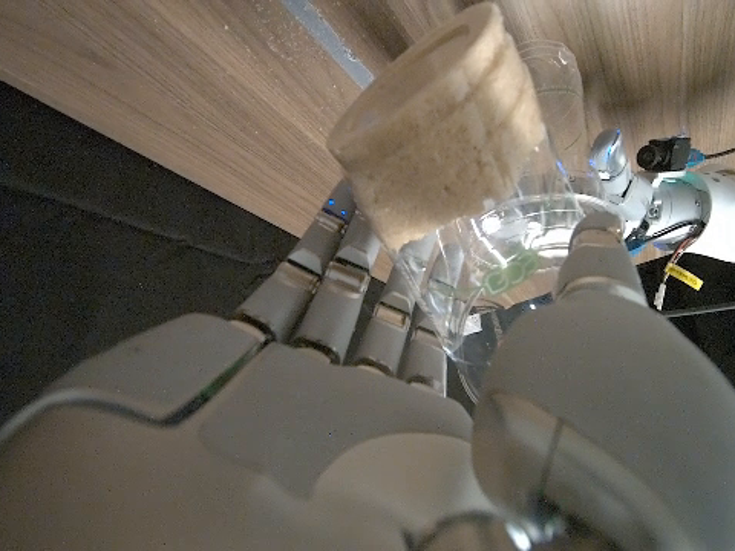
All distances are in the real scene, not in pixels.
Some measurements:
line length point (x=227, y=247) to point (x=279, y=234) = 9.2 cm
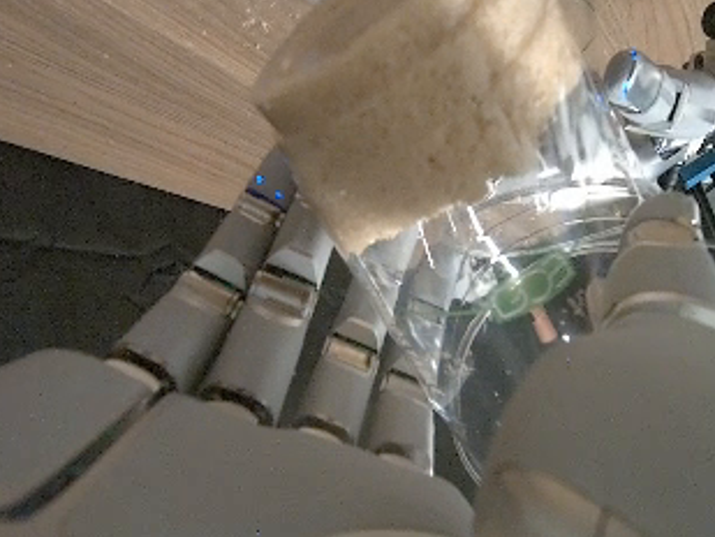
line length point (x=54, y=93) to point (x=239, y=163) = 17.6 cm
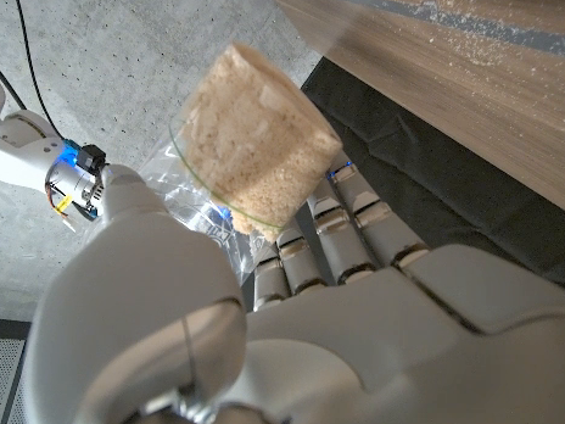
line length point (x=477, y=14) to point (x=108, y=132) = 92.3 cm
